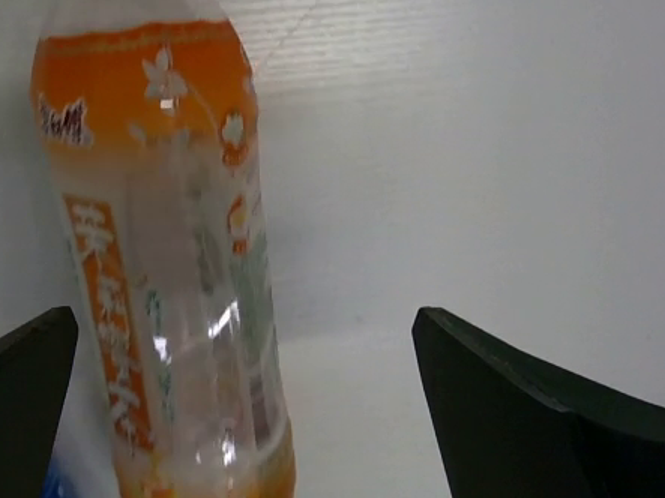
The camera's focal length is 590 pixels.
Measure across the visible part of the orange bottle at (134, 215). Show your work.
Physical span ≈ 5.6 cm
Endpoints: (66, 227), (258, 195)
Span in pixels = √((258 − 66)² + (227 − 195)²) = 195 px
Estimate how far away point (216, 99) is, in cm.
15.3
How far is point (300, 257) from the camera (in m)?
0.23
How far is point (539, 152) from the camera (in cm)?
23.2
